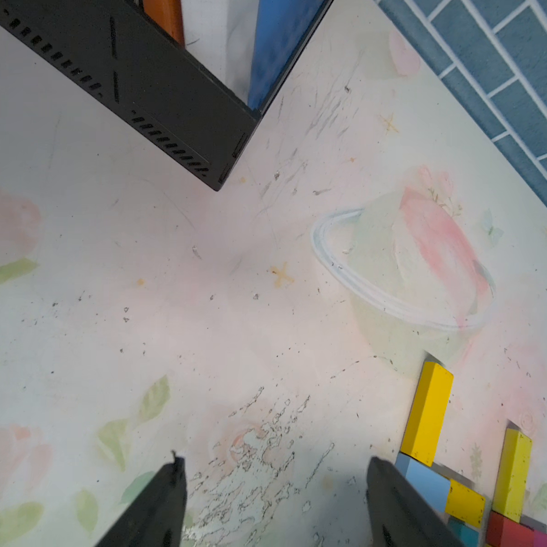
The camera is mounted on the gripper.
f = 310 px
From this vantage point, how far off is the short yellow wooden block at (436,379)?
31.2 cm
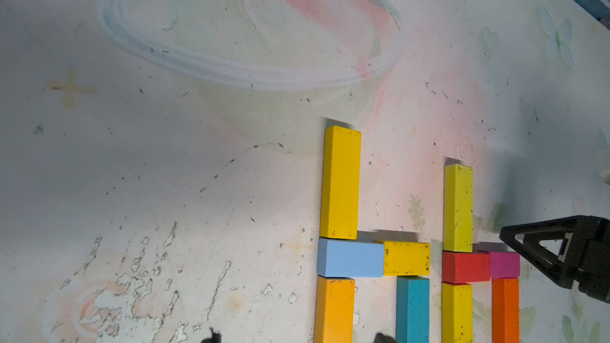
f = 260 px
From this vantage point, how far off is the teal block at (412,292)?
24.8 cm
